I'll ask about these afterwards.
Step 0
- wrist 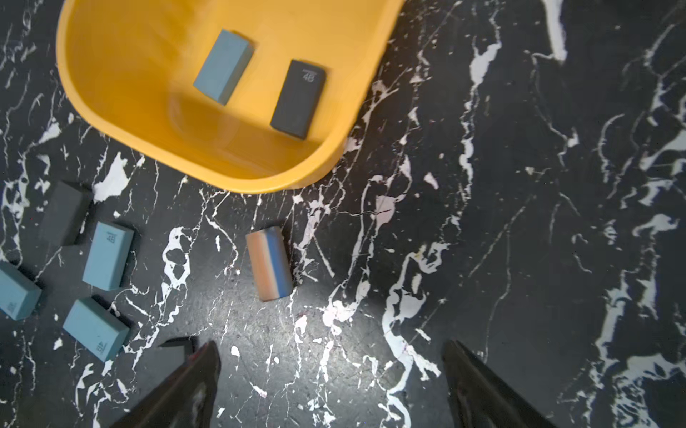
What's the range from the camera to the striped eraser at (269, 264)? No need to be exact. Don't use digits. sixteen centimetres
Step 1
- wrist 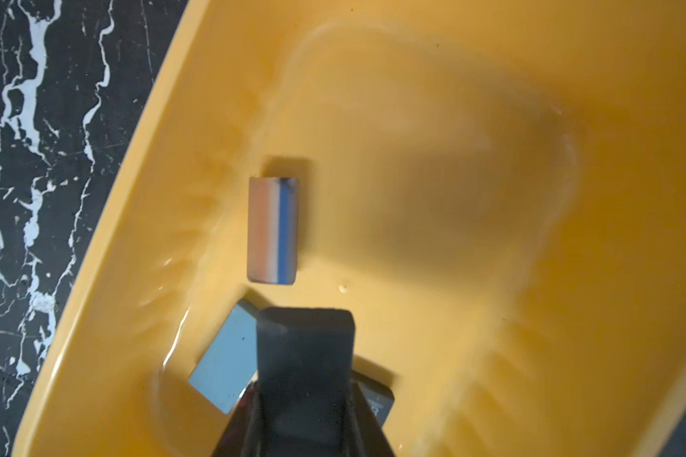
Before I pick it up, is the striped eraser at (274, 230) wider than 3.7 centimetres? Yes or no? no
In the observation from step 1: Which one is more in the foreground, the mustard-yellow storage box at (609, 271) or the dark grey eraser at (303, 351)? the dark grey eraser
